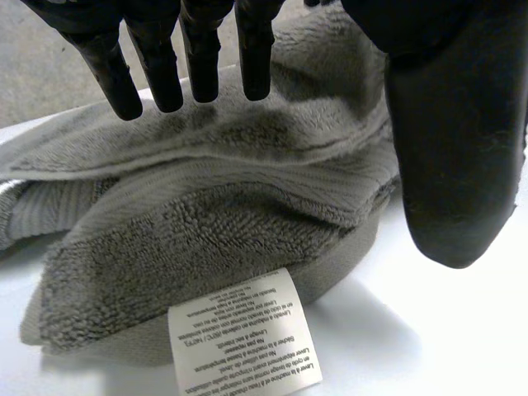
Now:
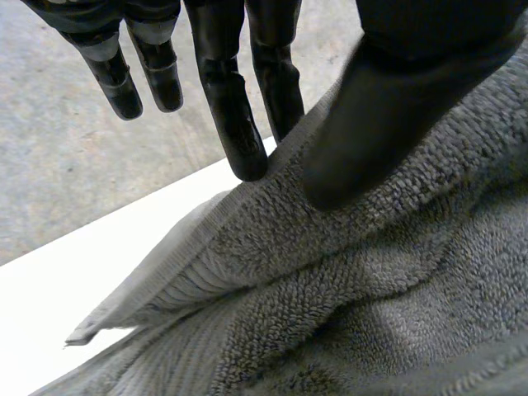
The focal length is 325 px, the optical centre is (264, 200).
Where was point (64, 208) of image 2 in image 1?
[55, 87]
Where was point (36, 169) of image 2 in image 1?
[29, 41]
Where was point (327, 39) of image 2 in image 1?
out of view
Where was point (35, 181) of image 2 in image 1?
[27, 53]
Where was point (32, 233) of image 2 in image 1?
[23, 105]
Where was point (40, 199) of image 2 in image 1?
[32, 73]
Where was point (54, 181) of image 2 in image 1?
[46, 58]
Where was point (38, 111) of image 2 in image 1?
out of view
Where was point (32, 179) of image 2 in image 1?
[25, 51]
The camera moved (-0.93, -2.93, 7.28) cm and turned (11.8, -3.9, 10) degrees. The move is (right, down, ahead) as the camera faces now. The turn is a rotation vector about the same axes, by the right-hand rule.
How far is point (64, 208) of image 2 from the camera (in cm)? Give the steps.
Same point in image 1: (55, 87)
Lens distortion: small
With the camera's turn undone = (55, 87) rotated by (-11.8, 3.9, -10) degrees = (82, 193)
Disparity in x = 82 − 64 = 18 px
Pixels from centre = 82 − 264 = -182 px
Depth = (focal length × move right − pixels from centre × move ahead) / disparity = (325 × (-0.93) − (-182) × 7.28) / 18 = (-302.25 − (-1324.96)) / 18 = 1022.71 / 18 = 56.8 cm
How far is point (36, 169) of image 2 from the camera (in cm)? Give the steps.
Same point in image 1: (29, 41)
Lens distortion: small
With the camera's turn undone = (29, 41) rotated by (-11.8, 3.9, -10) degrees = (58, 158)
Disparity in x = 58 − 36 = 22 px
Pixels from centre = 58 − 264 = -206 px
Depth = (focal length × move right − pixels from centre × move ahead) / disparity = (325 × (-0.93) − (-206) × 7.28) / 22 = (-302.25 − (-1499.68)) / 22 = 1197.43 / 22 = 54.4 cm
